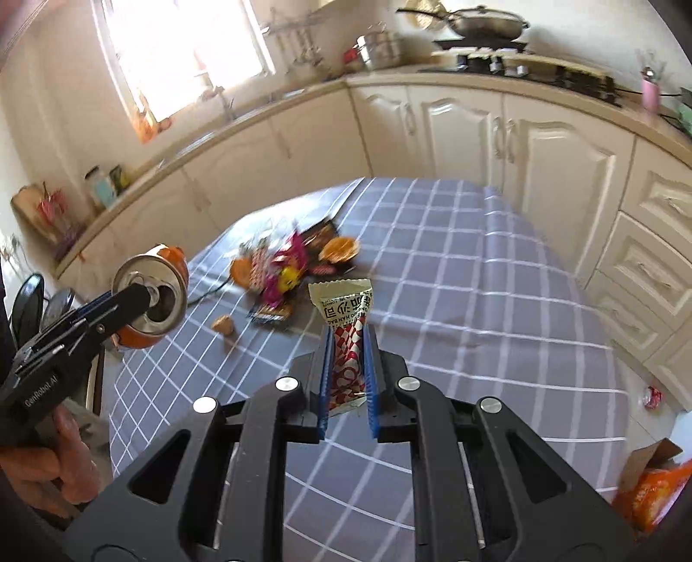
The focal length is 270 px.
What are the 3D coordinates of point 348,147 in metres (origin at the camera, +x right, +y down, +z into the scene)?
(0.004, -0.614, 1.276)

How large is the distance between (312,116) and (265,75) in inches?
27.31

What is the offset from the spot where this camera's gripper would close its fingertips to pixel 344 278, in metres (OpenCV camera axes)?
(-0.004, -0.025, 0.138)

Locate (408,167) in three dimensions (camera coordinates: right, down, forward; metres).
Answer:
(0.278, -0.459, 1.159)

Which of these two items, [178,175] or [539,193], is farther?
[178,175]

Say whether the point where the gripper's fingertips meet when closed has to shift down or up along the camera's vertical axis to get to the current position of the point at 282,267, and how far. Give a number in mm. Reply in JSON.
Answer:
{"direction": "up", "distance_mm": 36}

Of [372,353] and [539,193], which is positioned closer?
[372,353]

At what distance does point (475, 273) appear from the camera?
22.3 cm

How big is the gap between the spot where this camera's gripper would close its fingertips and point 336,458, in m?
0.097

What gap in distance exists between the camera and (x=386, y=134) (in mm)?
1126

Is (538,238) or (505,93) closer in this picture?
(538,238)

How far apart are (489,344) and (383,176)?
1.328 meters

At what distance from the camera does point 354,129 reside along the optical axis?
4.054 feet

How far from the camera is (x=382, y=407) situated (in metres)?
0.074

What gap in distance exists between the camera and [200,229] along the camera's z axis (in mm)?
1081

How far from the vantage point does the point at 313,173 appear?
1254mm

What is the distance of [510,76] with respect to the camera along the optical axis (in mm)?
530

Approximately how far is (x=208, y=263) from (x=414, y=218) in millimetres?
297

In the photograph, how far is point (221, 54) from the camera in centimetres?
116.1

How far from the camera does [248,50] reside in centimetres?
123.8

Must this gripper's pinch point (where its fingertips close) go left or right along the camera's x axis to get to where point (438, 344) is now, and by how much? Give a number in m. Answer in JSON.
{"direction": "right", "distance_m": 0.068}

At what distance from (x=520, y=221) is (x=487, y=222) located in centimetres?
4.2

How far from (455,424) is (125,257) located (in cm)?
134.4

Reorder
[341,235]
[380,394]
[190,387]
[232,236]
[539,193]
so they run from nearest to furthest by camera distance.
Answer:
1. [380,394]
2. [190,387]
3. [341,235]
4. [232,236]
5. [539,193]

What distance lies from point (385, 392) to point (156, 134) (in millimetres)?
1780

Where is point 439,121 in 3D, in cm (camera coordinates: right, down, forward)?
(33.0, -52.6, 82.2)

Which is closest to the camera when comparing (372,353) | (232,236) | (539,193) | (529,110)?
(372,353)
